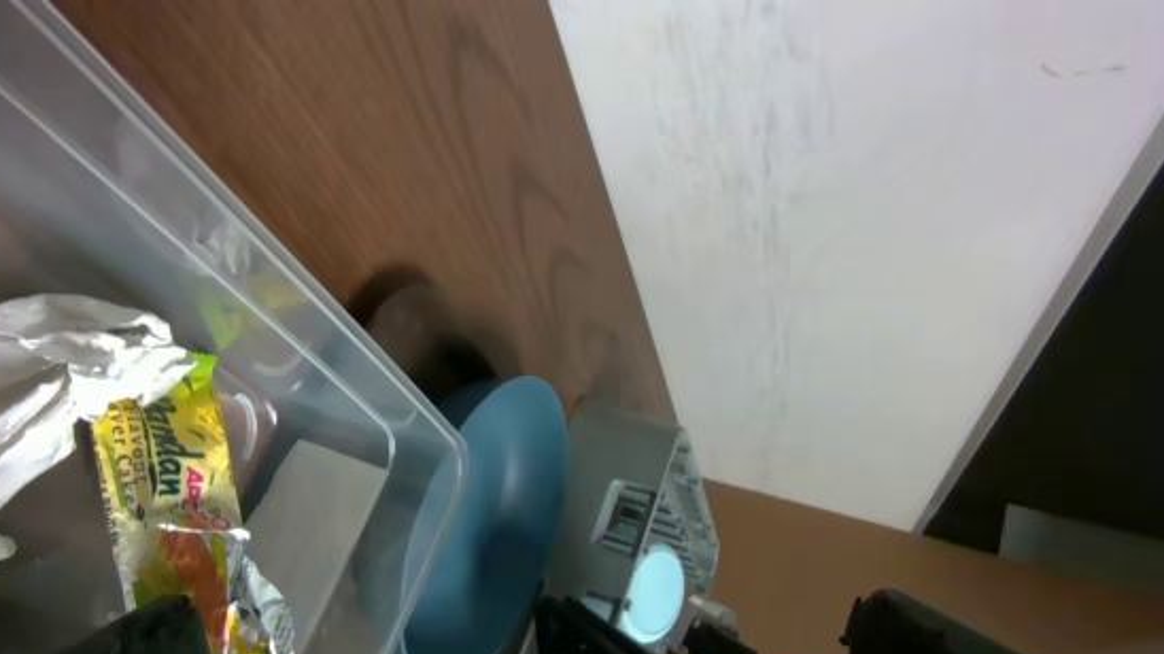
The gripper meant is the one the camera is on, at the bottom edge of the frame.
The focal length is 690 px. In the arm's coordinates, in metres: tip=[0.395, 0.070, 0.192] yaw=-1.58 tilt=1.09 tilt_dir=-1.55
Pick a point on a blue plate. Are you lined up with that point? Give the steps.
Blue plate: at (483, 582)
Spot straight below the gripper: left of the image
Error right in the image ≈ 0.275 m
Error up in the image ≈ -0.269 m
Image right, in the arm's axes = (cos(yaw), sin(yaw)) = (cos(-1.58), sin(-1.58)) = (-0.009, -1.000)
Image up, in the arm's axes = (-sin(yaw), cos(yaw)) = (1.000, -0.009)
Move = error right · image right + error up · image up = 0.275 · (-0.009, -1.000) + (-0.269) · (1.000, -0.009) = (-0.271, -0.273) m
Target = tip + move = (0.395, 0.070) + (-0.271, -0.273) = (0.124, -0.203) m
Length of the move = √((-0.271)² + (-0.273)²) = 0.385 m
Lined up (within 0.02 m)? 0.385 ≥ 0.02, so no
